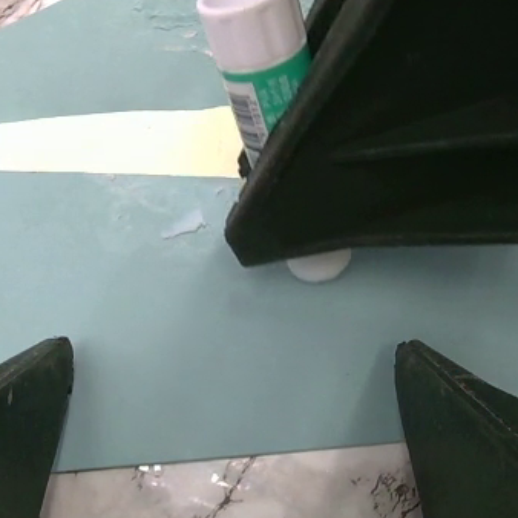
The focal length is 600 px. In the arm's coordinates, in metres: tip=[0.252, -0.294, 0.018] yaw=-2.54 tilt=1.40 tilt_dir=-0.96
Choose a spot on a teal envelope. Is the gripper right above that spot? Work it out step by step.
Teal envelope: pixel (210, 359)
Where the gripper would land: (232, 362)
Offset right in the picture ≈ -0.006 m
Offset up in the picture ≈ 0.000 m
Picture right, in the arm's axes = (cos(yaw), sin(yaw)) = (cos(-2.54), sin(-2.54)) = (-0.824, -0.566)
Picture up, in the arm's axes = (-sin(yaw), cos(yaw)) = (0.566, -0.824)
Move = offset right · picture right + offset up · picture up = -0.006 · (-0.824, -0.566) + 0.000 · (0.566, -0.824) = (0.005, 0.003) m
New position = tip + move = (0.252, -0.294) + (0.005, 0.003) = (0.257, -0.291) m
Distance to move = √(0.005² + 0.003²) = 0.006 m
Lined up (within 0.02 m)? 0.006 < 0.02, so yes
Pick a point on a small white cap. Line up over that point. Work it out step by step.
Small white cap: pixel (250, 14)
Where the gripper would land: (232, 362)
Offset right in the picture ≈ 0.006 m
Offset up in the picture ≈ 0.038 m
Picture right, in the arm's axes = (cos(yaw), sin(yaw)) = (cos(-2.54), sin(-2.54)) = (-0.824, -0.566)
Picture up, in the arm's axes = (-sin(yaw), cos(yaw)) = (0.566, -0.824)
Move = offset right · picture right + offset up · picture up = 0.006 · (-0.824, -0.566) + 0.038 · (0.566, -0.824) = (0.017, -0.035) m
New position = tip + move = (0.252, -0.294) + (0.017, -0.035) = (0.269, -0.329) m
Distance to move = √(0.017² + (-0.035)²) = 0.039 m
Lined up before moving (within 0.02 m)? 0.039 ≥ 0.02, so no
